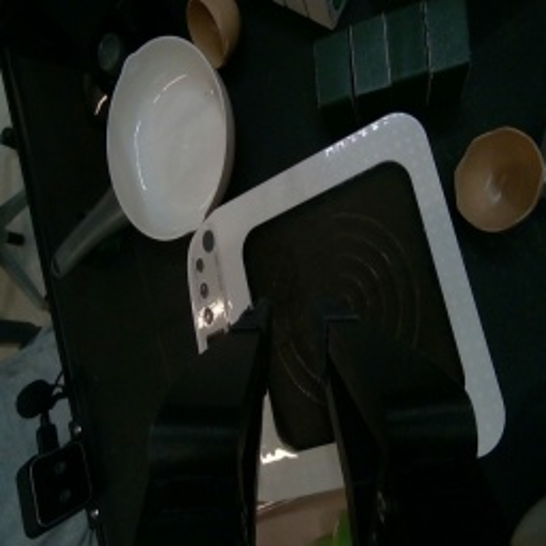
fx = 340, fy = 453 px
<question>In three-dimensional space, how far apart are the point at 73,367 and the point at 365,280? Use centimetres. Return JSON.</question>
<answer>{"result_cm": 29.2}</answer>
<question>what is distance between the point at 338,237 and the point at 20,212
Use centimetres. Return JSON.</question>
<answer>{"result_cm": 154.6}</answer>
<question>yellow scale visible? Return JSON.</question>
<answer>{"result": false}</answer>
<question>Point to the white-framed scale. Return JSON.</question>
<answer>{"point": [352, 267]}</answer>
